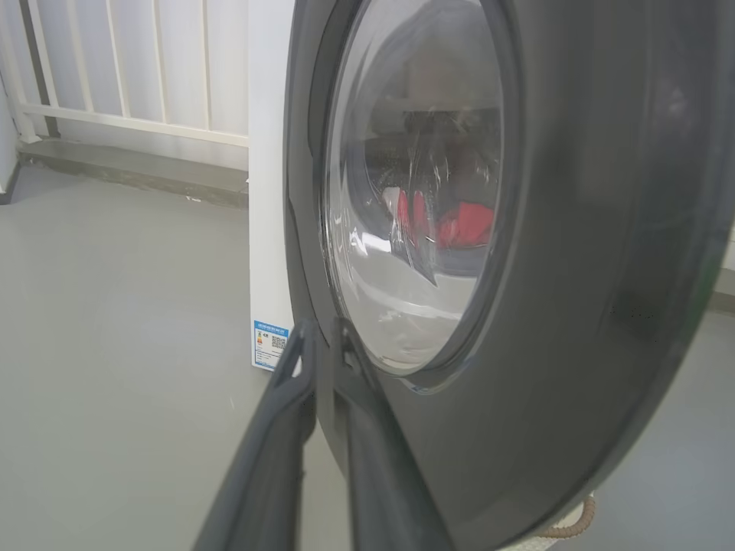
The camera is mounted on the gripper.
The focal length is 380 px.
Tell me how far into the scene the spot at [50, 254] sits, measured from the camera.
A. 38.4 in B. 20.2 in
A
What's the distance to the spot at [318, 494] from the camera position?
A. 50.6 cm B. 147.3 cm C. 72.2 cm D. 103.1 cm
A
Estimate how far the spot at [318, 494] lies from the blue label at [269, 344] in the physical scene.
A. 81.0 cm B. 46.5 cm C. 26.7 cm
C
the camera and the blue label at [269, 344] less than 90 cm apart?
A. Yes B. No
A
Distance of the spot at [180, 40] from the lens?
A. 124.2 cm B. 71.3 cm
A
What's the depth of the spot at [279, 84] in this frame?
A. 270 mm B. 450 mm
B
